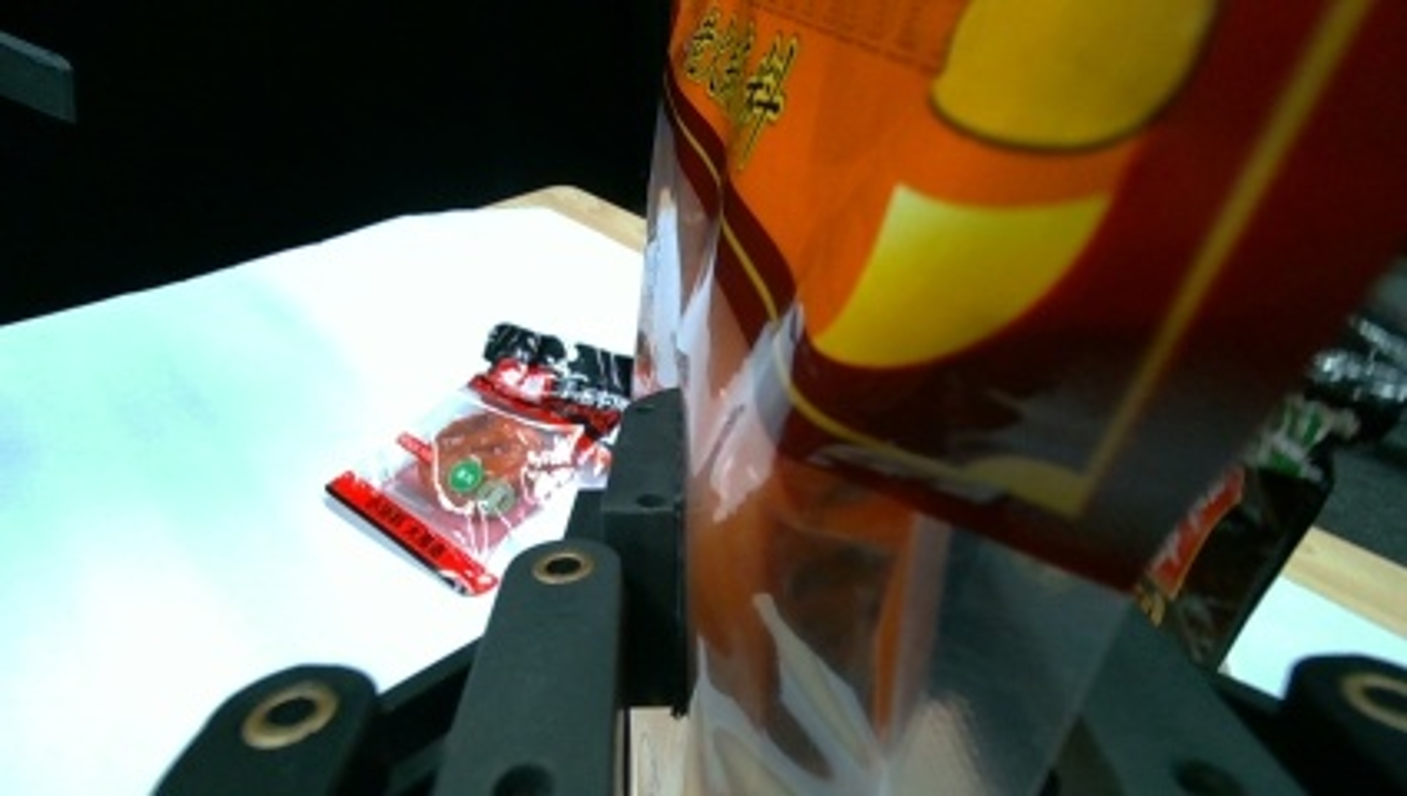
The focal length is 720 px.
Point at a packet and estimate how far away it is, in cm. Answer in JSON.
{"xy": [509, 439], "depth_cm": 36.9}
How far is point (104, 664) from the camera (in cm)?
28.9
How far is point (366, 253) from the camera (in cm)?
58.7
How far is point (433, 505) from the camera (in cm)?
34.7
